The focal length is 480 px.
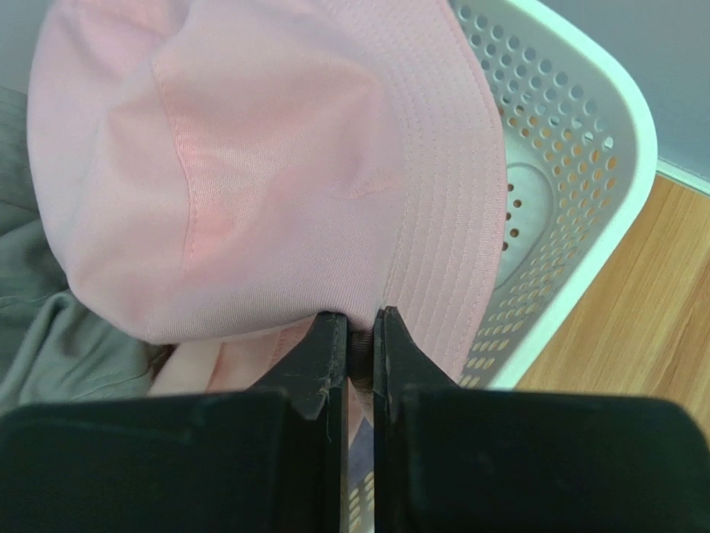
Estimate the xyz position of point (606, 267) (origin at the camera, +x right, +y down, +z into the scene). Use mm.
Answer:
(162, 1, 301)

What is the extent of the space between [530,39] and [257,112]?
0.639ft

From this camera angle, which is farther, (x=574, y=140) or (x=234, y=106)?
(x=574, y=140)

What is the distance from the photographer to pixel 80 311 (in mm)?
217

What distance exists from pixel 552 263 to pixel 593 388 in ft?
0.297

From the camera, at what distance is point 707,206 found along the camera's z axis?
31.0 cm

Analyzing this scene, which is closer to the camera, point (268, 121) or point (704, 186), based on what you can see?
point (268, 121)

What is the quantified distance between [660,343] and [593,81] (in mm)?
162

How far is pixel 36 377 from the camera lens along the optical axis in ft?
0.693

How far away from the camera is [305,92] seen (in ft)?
0.446

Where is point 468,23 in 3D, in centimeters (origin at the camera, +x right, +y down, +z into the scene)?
(6.8, -14.5, 28.1)

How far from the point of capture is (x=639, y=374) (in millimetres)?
281

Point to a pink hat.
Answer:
(268, 167)

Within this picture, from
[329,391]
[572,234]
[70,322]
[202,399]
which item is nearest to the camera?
[202,399]

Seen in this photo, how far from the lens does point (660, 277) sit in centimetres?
29.7

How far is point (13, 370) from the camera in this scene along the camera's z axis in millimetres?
208

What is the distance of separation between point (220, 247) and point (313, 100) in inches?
1.94

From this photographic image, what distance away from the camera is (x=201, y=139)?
0.133m
